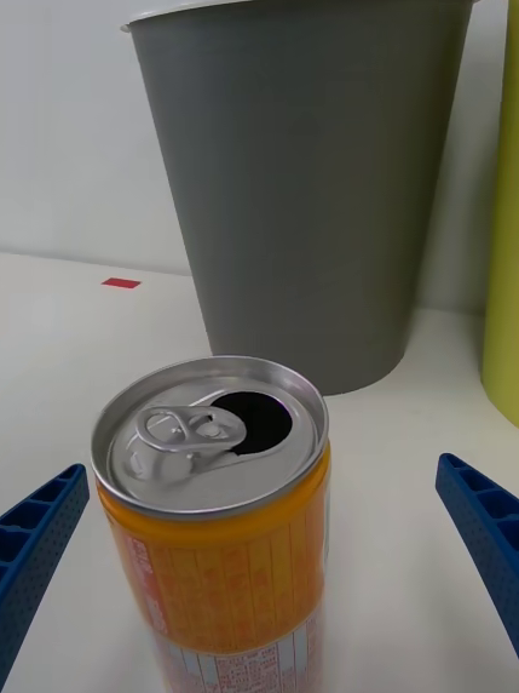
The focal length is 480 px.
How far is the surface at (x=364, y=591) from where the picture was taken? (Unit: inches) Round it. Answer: About 8 inches.
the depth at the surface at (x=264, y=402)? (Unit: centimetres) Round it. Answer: Estimated at 11 centimetres.
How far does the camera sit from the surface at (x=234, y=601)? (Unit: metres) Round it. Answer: Roughly 0.09 metres.
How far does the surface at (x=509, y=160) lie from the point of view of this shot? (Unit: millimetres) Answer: It's about 240 millimetres away.
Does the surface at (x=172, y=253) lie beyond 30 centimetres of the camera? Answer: yes
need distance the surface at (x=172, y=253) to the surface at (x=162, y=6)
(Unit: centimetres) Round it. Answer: I'd say 23 centimetres.
